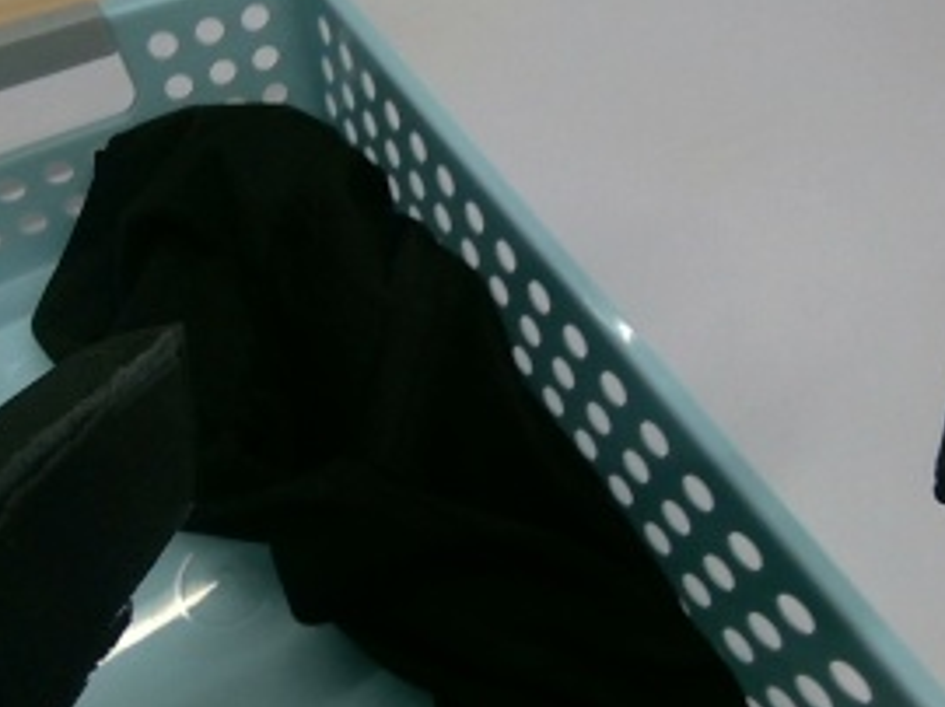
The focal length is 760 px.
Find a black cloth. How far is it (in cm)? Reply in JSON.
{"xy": [390, 463], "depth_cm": 18.7}
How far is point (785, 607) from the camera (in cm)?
15.5
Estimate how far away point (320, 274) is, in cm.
19.9
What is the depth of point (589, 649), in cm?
17.9
